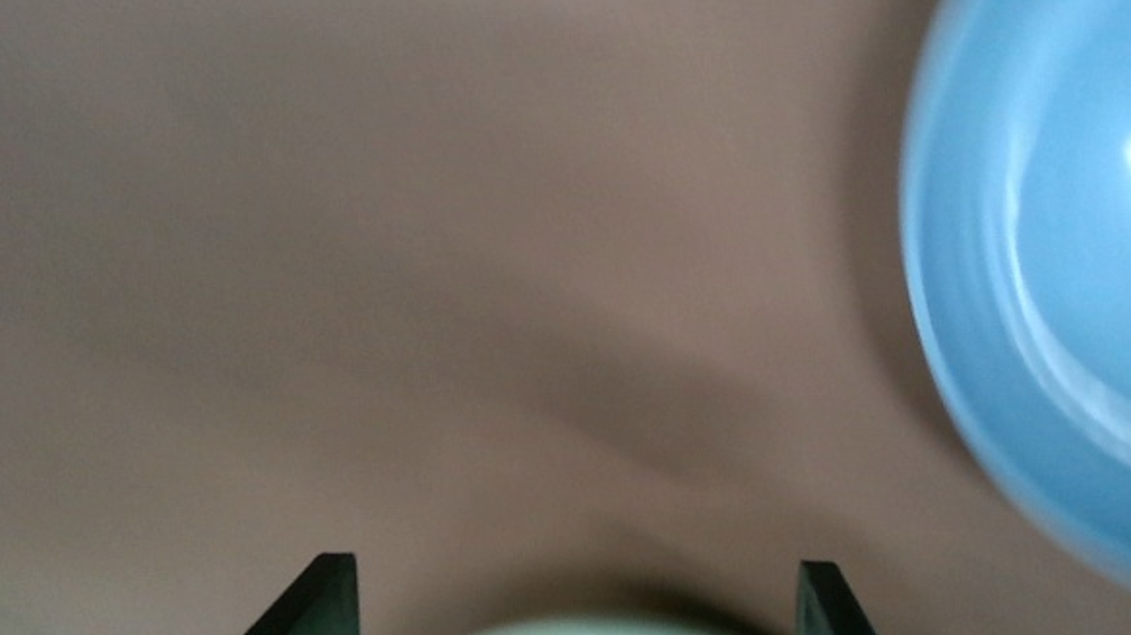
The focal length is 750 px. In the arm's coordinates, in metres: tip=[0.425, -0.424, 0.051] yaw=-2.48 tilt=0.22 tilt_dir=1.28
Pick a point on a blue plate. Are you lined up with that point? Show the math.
Blue plate: pixel (1069, 206)
Going straight down, the gripper lands at: (625, 484)
Offset right in the picture ~ 0.109 m
Offset up in the picture ~ 0.081 m
Picture right, in the arm's axes = (cos(yaw), sin(yaw)) = (cos(-2.48), sin(-2.48)) = (-0.789, -0.614)
Picture up, in the arm's axes = (-sin(yaw), cos(yaw)) = (0.614, -0.789)
Move = offset right * picture right + offset up * picture up = 0.109 * (-0.789, -0.614) + 0.081 * (0.614, -0.789) = (-0.036, -0.131) m
Target = tip + move = (0.425, -0.424) + (-0.036, -0.131) = (0.389, -0.555) m
Distance to move = sqrt((-0.036)**2 + (-0.131)**2) = 0.136 m
Lined up (within 0.02 m)? 0.136 >= 0.02, so no
